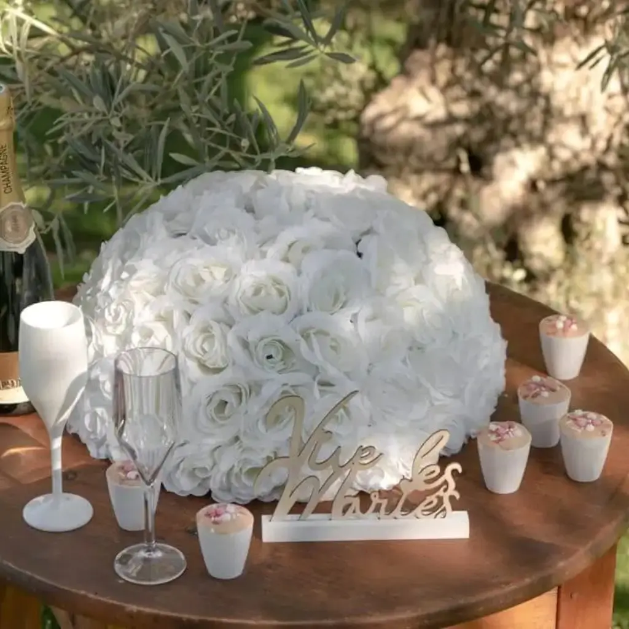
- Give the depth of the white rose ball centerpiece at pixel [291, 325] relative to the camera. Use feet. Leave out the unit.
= 5.5
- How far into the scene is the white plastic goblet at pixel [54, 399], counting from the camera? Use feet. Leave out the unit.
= 5.4
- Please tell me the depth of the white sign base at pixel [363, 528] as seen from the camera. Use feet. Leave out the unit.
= 5.3
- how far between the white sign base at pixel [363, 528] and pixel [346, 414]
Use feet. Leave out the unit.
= 0.4
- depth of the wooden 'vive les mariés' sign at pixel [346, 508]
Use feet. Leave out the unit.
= 5.4
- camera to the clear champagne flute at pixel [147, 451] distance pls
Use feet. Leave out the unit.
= 5.0
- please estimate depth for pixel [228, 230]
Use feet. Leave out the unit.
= 5.8
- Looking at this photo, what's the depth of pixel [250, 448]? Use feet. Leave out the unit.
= 5.4
